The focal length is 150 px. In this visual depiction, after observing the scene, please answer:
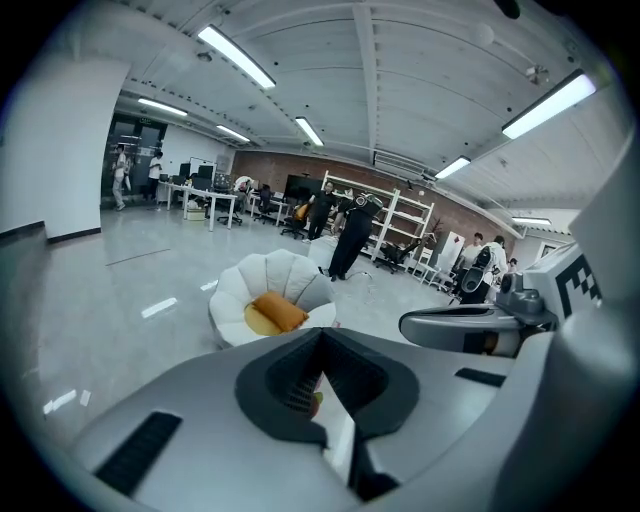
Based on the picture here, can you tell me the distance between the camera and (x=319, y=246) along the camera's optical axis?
2.29m

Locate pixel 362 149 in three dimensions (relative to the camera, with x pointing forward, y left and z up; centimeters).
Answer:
(359.3, -118.9, 293.5)

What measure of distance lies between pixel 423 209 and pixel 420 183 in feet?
2.56

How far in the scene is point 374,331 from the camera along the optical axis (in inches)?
55.56

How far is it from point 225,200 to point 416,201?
17.138 ft

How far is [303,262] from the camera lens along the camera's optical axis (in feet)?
3.89

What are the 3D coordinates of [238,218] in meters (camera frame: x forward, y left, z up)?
(3.610, 2.113, 0.965)

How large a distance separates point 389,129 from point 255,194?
14.048 ft

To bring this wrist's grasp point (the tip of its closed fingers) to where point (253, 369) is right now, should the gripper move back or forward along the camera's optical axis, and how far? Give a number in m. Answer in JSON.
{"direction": "back", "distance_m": 0.055}

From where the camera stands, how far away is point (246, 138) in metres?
3.77

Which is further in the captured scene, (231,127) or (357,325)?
(231,127)

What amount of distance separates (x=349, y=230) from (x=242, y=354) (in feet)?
6.54

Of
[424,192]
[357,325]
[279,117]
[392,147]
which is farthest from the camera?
[424,192]

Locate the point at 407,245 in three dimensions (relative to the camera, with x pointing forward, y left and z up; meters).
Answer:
(3.941, -2.506, 0.282)

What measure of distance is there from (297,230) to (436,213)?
13.238 feet

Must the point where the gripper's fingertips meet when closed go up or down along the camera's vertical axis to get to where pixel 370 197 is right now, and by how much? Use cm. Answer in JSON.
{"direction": "up", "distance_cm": 79.7}

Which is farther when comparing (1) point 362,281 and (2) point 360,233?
(1) point 362,281

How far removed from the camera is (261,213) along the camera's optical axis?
14.622 feet

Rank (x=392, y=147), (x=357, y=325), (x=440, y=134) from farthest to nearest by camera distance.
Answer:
(x=392, y=147) > (x=440, y=134) > (x=357, y=325)

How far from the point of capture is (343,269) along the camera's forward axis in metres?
2.26

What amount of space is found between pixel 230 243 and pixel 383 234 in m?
3.57

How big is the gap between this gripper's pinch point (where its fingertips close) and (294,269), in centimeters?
108.0

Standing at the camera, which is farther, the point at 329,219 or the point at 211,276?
the point at 329,219

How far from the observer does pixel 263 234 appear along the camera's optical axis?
3.42 m

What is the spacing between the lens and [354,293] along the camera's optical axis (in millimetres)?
2051

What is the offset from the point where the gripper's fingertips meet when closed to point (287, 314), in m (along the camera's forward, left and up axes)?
(0.777, 0.206, -0.313)

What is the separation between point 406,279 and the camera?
3.25 m
